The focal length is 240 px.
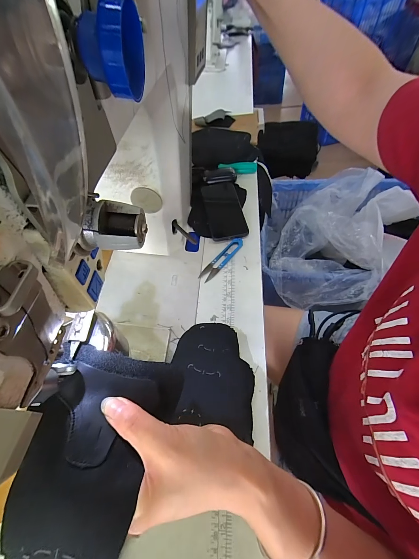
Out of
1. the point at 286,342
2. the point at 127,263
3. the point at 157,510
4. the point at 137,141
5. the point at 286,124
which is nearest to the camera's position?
the point at 157,510

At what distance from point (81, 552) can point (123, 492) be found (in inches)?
1.48

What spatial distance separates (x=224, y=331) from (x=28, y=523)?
26.8cm

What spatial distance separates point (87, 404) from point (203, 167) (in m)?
0.60

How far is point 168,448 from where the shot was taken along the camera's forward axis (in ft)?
0.55

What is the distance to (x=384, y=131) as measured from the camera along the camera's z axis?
0.28 m

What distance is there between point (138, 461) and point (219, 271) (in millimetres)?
332

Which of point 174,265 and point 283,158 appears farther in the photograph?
point 283,158

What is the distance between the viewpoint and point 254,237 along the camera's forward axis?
498mm

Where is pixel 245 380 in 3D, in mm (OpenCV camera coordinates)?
(48, 135, 322)

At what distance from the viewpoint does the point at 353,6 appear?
162.1cm

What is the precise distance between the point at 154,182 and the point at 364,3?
2366 mm

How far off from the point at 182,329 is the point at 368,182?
669 millimetres

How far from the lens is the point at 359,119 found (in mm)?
313

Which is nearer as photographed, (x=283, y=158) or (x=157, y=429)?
(x=157, y=429)

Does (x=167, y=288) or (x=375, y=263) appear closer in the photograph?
(x=167, y=288)

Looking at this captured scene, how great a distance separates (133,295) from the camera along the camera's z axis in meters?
0.43

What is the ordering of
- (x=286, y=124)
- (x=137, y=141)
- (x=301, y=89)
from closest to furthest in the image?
(x=137, y=141) < (x=301, y=89) < (x=286, y=124)

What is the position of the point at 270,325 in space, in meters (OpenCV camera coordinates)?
(0.143, 0.110, 0.569)

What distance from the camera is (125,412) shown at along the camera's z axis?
183 mm

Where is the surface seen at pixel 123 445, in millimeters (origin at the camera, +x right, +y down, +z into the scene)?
(-63, 122, 177)

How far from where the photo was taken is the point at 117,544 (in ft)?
0.50

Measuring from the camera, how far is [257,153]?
683 mm
